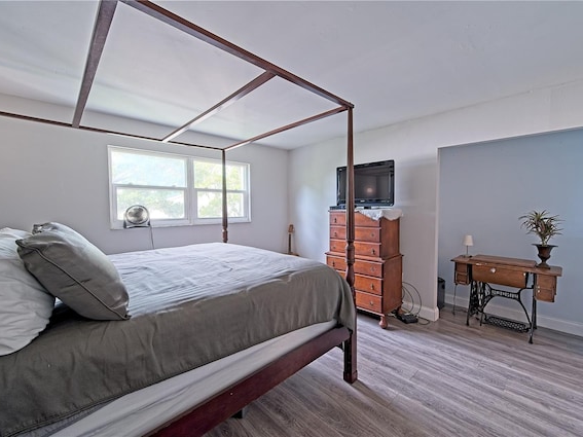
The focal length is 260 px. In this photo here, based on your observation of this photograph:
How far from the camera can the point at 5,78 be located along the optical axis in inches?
90.0

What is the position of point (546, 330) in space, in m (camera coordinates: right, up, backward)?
(2.71, -1.19, -2.66)

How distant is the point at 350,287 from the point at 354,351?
1.61ft

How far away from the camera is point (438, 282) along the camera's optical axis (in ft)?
10.7

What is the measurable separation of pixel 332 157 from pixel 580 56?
107 inches

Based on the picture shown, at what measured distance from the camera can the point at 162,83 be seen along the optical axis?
232cm

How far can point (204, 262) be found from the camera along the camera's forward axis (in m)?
2.12

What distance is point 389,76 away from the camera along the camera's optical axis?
214 centimetres

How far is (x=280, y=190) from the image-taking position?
15.8 feet

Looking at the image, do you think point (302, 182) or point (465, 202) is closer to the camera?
point (465, 202)

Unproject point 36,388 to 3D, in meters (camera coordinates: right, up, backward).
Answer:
(-0.78, -0.52, -0.85)

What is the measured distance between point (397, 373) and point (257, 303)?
1449 mm

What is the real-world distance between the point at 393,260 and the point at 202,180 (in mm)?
2886

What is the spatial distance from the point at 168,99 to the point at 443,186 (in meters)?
3.52

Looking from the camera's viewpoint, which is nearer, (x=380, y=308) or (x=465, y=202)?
(x=380, y=308)

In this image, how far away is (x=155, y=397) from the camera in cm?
108

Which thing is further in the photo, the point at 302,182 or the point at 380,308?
the point at 302,182

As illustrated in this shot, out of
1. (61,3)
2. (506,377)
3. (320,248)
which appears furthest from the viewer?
(320,248)

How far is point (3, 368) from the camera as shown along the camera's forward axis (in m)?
0.82

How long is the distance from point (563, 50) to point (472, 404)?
247 centimetres

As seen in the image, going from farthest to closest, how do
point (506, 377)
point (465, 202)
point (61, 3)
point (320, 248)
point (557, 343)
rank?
1. point (320, 248)
2. point (465, 202)
3. point (557, 343)
4. point (506, 377)
5. point (61, 3)

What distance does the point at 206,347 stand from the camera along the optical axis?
119 cm

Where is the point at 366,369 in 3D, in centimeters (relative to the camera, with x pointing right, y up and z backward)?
(62, -124, -213)
